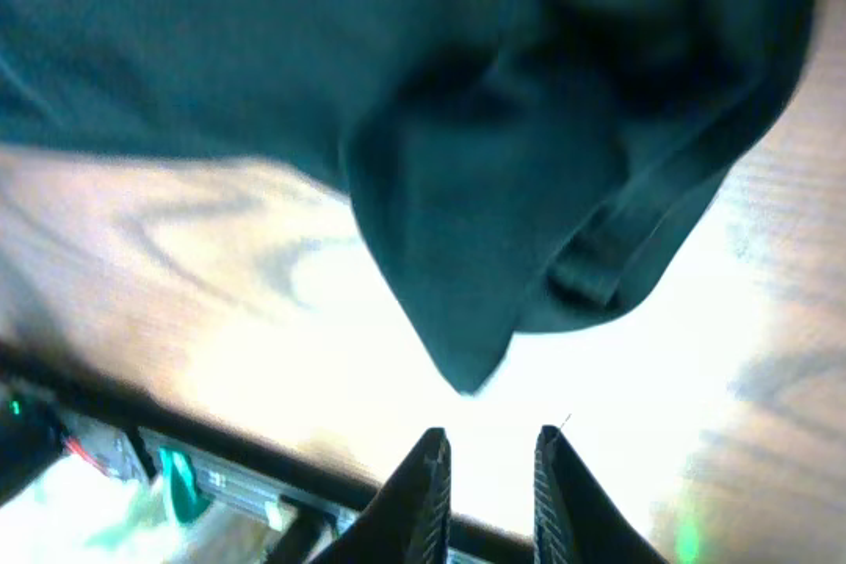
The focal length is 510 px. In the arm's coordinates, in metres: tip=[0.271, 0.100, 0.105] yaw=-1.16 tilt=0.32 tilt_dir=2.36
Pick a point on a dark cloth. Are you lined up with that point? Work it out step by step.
Dark cloth: pixel (395, 116)
Spot straight below the gripper: (575, 247)
Gap right in the picture ~ -0.063 m
Gap up in the picture ~ 0.037 m
Picture right, in the arm's axes = (cos(yaw), sin(yaw)) = (cos(-1.16), sin(-1.16)) = (0.399, -0.917)
Picture up, in the arm's axes = (-sin(yaw), cos(yaw)) = (0.917, 0.399)
Move = gap right * picture right + gap up * picture up = -0.063 * (0.399, -0.917) + 0.037 * (0.917, 0.399) = (0.009, 0.073) m
Target = tip + move = (0.271, 0.100) + (0.009, 0.073) = (0.280, 0.173) m
Distance to move = sqrt(0.009**2 + 0.073**2) = 0.074 m
Lined up (within 0.02 m)? 0.074 >= 0.02, so no
